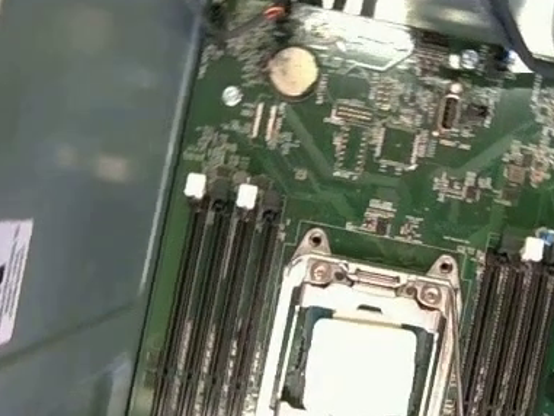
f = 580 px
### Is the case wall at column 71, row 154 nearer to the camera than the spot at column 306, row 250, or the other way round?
the case wall at column 71, row 154

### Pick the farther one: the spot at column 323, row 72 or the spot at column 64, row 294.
the spot at column 323, row 72

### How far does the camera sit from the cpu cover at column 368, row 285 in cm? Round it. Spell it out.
twenty-three centimetres

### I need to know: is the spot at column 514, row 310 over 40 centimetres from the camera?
no

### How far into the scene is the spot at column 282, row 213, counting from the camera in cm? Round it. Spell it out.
twenty-four centimetres

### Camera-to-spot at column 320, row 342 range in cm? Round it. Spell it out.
twenty-three centimetres

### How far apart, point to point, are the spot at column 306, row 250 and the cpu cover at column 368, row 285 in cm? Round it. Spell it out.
three centimetres

